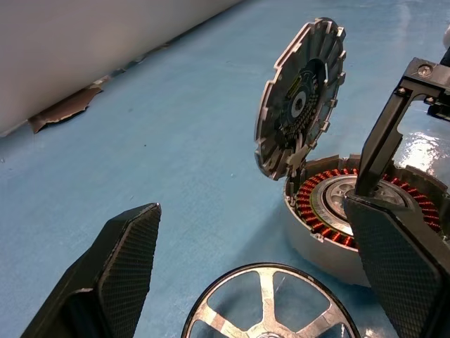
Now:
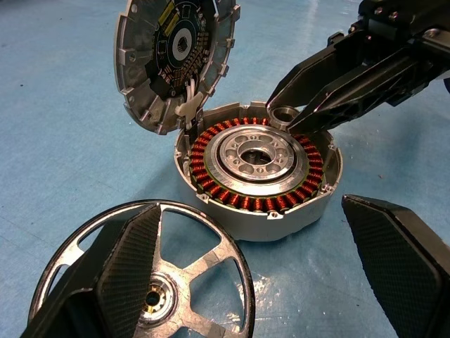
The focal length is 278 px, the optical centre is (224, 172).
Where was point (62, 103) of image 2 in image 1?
[176, 159]
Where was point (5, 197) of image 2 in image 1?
hidden
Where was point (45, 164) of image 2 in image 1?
[168, 216]
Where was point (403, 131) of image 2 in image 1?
out of view
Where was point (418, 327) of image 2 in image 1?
on the gripper
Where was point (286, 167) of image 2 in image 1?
hidden
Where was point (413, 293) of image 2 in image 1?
on the gripper
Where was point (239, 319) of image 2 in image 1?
out of view
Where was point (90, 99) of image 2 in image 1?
[197, 153]
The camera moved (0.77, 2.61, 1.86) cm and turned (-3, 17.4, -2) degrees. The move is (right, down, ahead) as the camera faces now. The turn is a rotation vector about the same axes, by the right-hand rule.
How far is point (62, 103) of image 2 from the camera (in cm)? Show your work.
In image 1: (176, 159)
Lens distortion: small
Corrected for the turn = (176, 159) rotated by (3, -17.4, 2) degrees = (82, 139)
Disparity in y = 139 - 103 = 36 px
Pixels from centre = 139 - 172 = -33 px
Depth = (focal length * move down - pixels from centre * move ahead) / disparity = (278 * 2.61 - (-33) * 1.86) / 36 = (725.58 - (-61.38)) / 36 = 786.96 / 36 = 21.9 cm
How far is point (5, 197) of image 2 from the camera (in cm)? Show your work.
In image 1: hidden, so can't triangulate
Depth by eye: about 15.4 cm
